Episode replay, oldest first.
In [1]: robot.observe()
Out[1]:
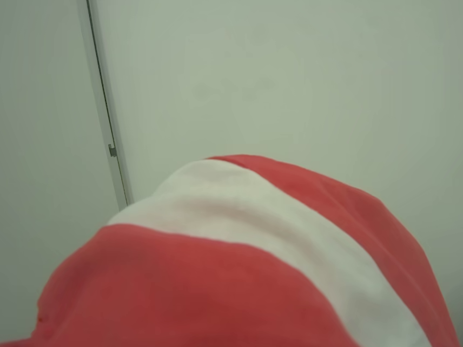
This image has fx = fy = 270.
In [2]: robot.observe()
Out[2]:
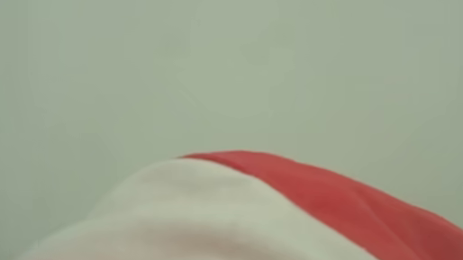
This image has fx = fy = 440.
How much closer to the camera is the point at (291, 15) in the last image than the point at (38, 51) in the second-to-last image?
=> 9.7 cm.
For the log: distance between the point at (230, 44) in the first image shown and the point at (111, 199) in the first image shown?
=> 55.7 cm.
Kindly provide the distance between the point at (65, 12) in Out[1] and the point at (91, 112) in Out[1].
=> 23.5 cm.
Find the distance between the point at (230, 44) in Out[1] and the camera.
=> 56.0 cm.
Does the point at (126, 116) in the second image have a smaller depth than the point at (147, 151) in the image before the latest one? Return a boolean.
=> True
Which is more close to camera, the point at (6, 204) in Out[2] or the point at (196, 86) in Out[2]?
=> The point at (196, 86) in Out[2].
